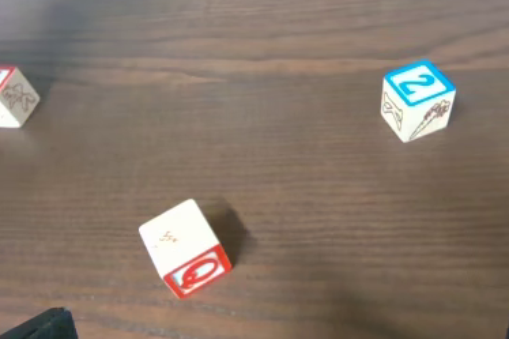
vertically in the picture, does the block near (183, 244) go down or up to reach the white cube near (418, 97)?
up
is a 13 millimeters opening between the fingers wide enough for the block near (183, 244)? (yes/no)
no
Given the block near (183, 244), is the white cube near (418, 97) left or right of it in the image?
right
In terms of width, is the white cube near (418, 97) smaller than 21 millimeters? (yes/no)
no
